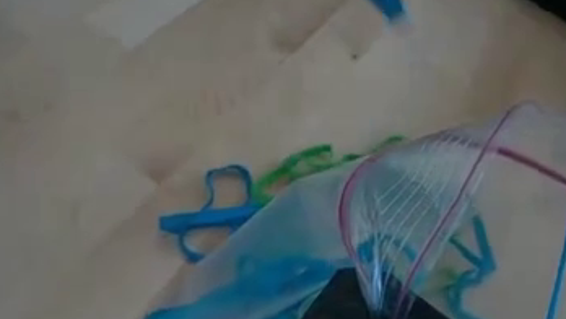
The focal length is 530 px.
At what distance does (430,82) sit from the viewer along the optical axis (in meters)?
0.447

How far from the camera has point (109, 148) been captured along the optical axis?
0.328 metres

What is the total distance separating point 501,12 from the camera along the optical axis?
543 millimetres

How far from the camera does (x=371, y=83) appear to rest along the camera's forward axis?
427 mm

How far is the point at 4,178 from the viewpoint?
0.984ft

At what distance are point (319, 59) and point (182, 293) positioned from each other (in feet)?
0.739

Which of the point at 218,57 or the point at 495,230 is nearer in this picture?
the point at 495,230

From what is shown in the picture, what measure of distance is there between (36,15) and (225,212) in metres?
0.198

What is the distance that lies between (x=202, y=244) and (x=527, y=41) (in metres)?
0.401

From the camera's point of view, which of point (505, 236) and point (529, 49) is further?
point (529, 49)

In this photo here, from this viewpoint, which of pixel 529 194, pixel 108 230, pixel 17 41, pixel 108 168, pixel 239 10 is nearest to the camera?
pixel 108 230

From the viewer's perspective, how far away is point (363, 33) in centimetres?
46.3

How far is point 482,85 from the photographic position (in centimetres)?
46.3

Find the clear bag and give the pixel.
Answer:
(483, 233)

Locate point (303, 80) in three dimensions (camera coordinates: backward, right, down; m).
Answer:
(-0.407, 0.016, -0.059)

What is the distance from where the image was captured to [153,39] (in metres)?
0.393

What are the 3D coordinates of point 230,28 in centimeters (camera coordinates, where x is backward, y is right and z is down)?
(-42.2, -4.0, -10.1)

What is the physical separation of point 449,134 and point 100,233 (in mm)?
264
